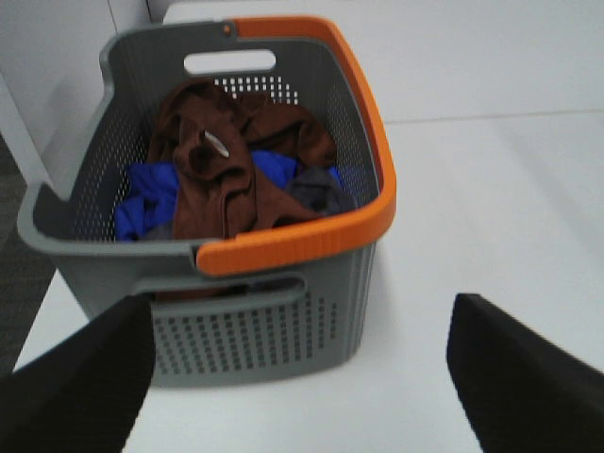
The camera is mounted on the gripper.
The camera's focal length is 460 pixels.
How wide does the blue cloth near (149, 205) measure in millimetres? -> 54
